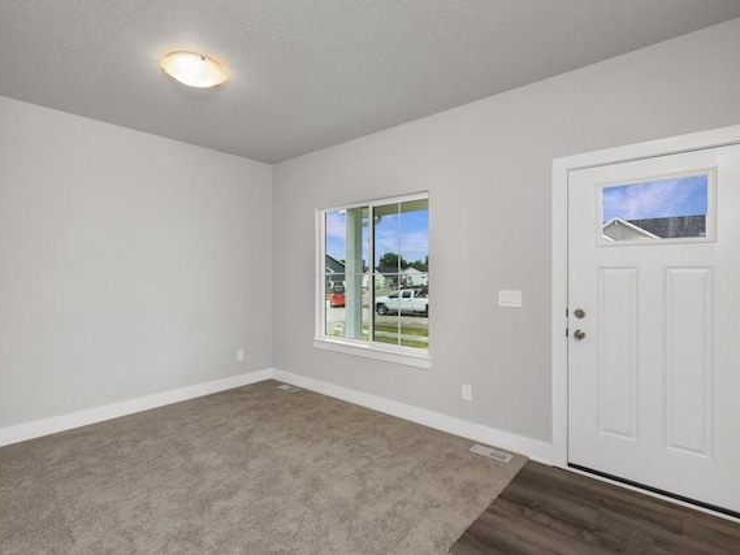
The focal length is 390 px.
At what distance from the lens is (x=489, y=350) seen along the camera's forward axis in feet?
10.1

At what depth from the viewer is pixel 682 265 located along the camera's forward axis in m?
2.30

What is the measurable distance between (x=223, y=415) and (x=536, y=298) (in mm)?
2935

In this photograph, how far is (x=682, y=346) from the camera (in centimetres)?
231

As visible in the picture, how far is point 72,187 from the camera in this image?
3.35 meters

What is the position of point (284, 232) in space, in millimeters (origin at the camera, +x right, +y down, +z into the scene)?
(-1058, -559, 4792)

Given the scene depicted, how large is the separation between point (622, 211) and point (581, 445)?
1.56 m

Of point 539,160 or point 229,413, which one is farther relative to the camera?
point 229,413

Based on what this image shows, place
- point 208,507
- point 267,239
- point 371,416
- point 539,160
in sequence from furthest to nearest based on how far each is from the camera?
point 267,239
point 371,416
point 539,160
point 208,507

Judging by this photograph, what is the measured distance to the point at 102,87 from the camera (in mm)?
2853

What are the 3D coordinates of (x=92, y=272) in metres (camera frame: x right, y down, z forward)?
(-2.49, -0.05, 3.48)

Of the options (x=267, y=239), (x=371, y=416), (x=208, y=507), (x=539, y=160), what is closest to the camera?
(x=208, y=507)

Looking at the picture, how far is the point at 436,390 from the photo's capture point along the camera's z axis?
11.1 ft

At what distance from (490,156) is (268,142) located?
2285 mm

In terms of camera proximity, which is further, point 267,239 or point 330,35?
point 267,239

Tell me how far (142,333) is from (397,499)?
293 centimetres

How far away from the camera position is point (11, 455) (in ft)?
9.33

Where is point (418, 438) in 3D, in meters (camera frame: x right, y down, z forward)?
(0.39, 1.30, 3.16)

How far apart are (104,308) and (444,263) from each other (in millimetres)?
3104

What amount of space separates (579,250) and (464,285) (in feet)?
2.91

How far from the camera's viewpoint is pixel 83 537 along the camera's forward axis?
196 centimetres

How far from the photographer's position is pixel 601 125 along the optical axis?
2570mm

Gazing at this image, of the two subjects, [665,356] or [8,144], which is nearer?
[665,356]
